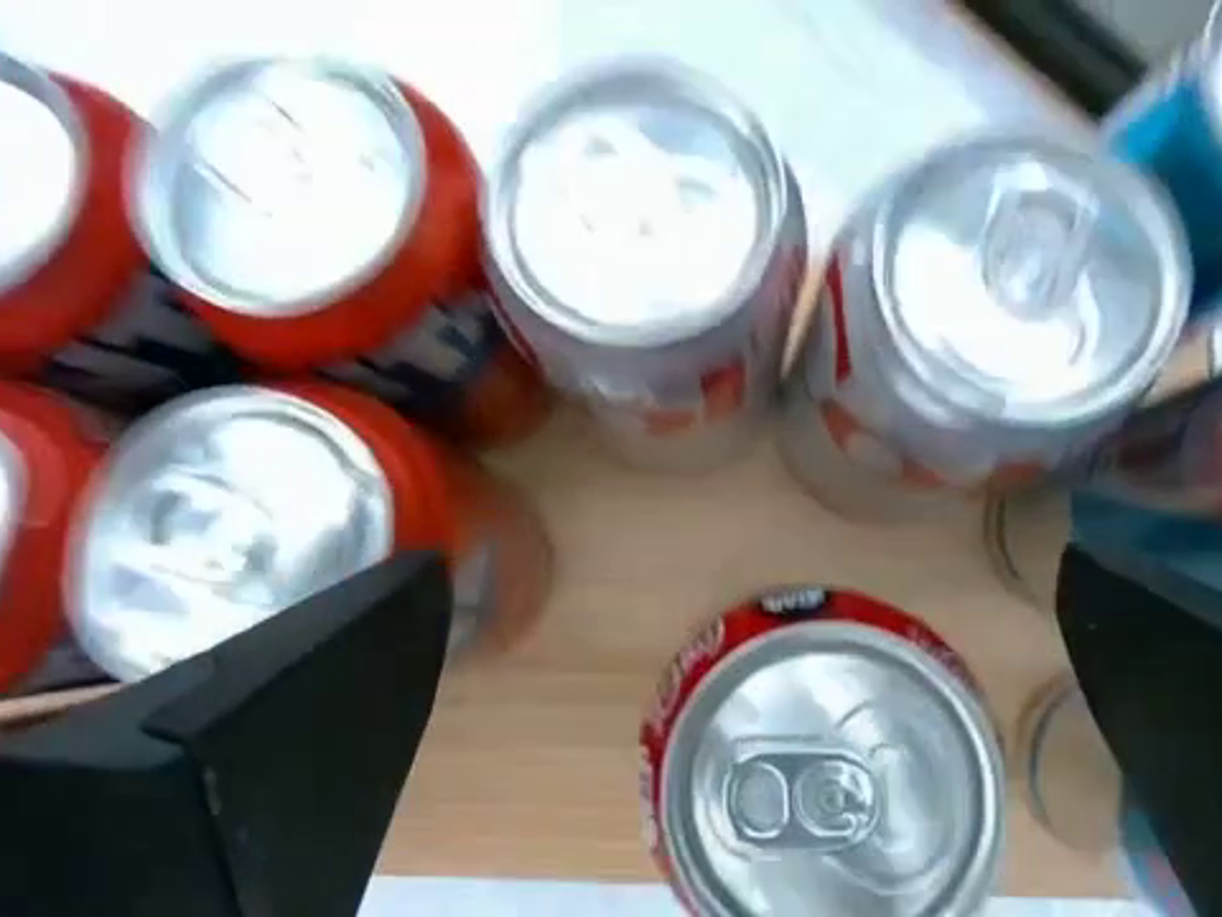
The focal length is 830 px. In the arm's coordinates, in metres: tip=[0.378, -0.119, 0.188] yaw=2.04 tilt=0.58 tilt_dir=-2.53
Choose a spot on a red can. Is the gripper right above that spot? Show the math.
Red can: pixel (813, 760)
Where the gripper would land: (755, 605)
Offset right in the image ≈ 0.010 m
Offset up in the image ≈ -0.025 m
Image right, in the arm's axes = (cos(yaw), sin(yaw)) = (cos(2.04), sin(2.04)) = (-0.452, 0.892)
Image up, in the arm's axes = (-sin(yaw), cos(yaw)) = (-0.892, -0.452)
Move = offset right × image right + offset up × image up = 0.010 × (-0.452, 0.892) + (-0.025) × (-0.892, -0.452) = (0.018, 0.020) m
Goal = tip + move = (0.378, -0.119) + (0.018, 0.020) = (0.396, -0.099) m
Distance to move = √(0.018² + 0.020²) = 0.027 m
Lined up (within 0.02 m)? 0.027 ≥ 0.02, so no
